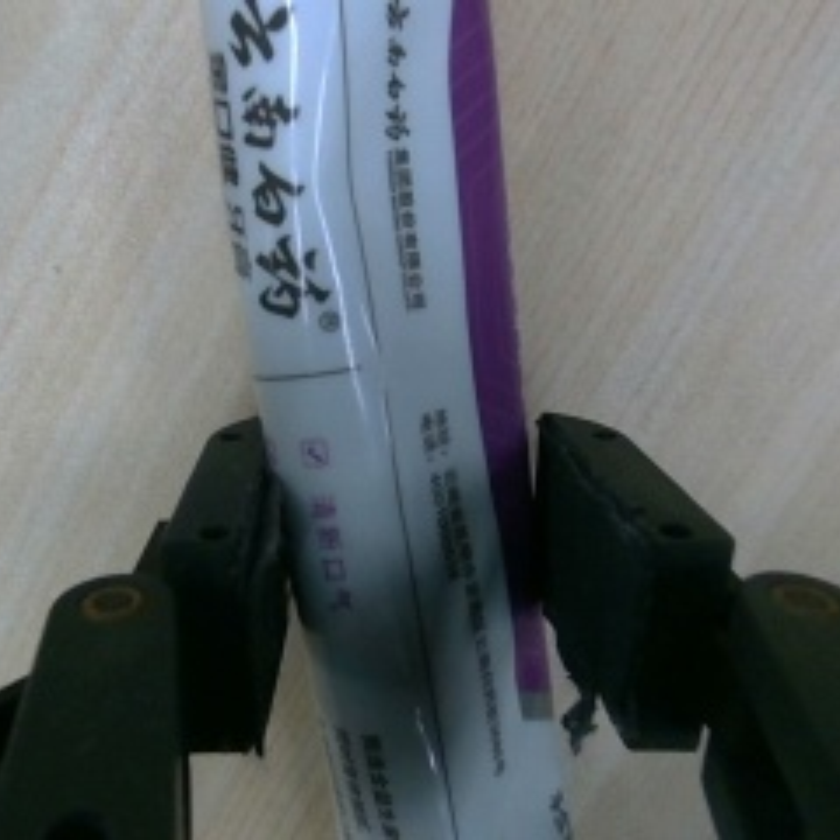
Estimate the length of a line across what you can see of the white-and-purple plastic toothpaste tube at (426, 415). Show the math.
Actual size ≈ 2.6 cm
Endpoints: (265, 432), (523, 405)
Apparent size = √((523 − 265)² + (432 − 405)²) = 259 px
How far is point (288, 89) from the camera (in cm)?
6.1
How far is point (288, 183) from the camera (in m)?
0.062
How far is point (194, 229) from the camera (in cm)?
9.9
